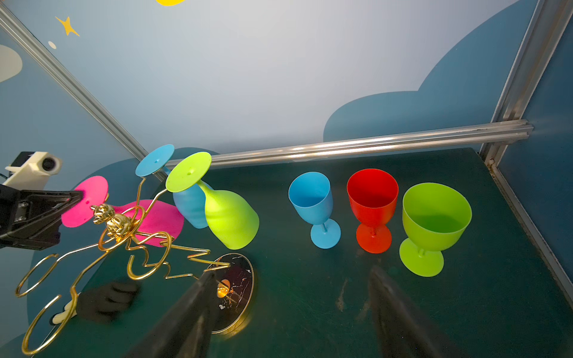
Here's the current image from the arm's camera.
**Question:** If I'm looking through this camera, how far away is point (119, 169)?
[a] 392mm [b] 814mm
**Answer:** b

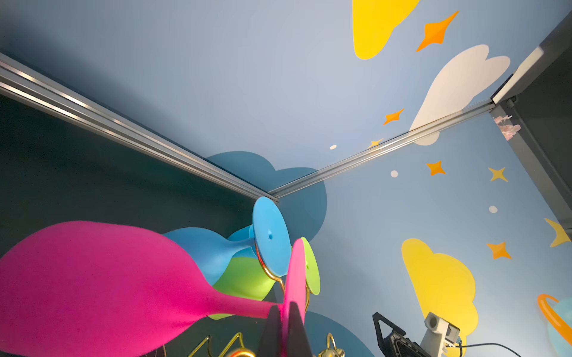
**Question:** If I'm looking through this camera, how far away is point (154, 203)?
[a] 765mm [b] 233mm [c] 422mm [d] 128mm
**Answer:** c

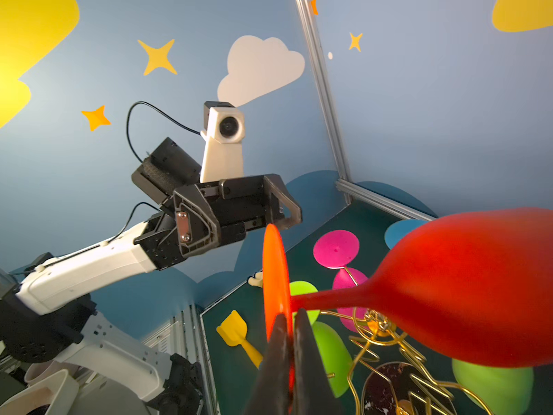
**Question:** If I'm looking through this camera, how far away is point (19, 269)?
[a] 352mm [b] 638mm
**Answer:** b

